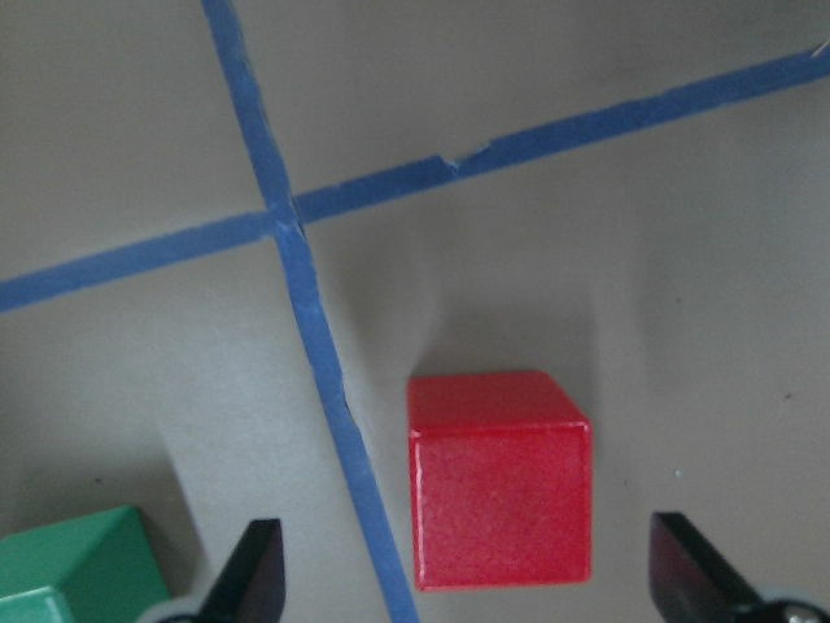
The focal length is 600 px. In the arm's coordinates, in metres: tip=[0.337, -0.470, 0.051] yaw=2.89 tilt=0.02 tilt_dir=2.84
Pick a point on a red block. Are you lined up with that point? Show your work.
Red block: at (499, 479)
Where the gripper would land: (461, 525)
Gap right in the picture: about 0.010 m
Gap up in the picture: about 0.013 m
Picture right, in the arm's axes = (cos(yaw), sin(yaw)) = (cos(2.89), sin(2.89)) = (-0.969, 0.249)
Picture up, in the arm's axes = (-sin(yaw), cos(yaw)) = (-0.249, -0.969)
Move = gap right * picture right + gap up * picture up = 0.010 * (-0.969, 0.249) + 0.013 * (-0.249, -0.969) = (-0.013, -0.010) m
Target = tip + move = (0.337, -0.470) + (-0.013, -0.010) = (0.324, -0.480) m
Distance to move = sqrt((-0.013)^2 + (-0.010)^2) = 0.016 m
Lined up (within 0.02 m)? 0.016 < 0.02, so yes
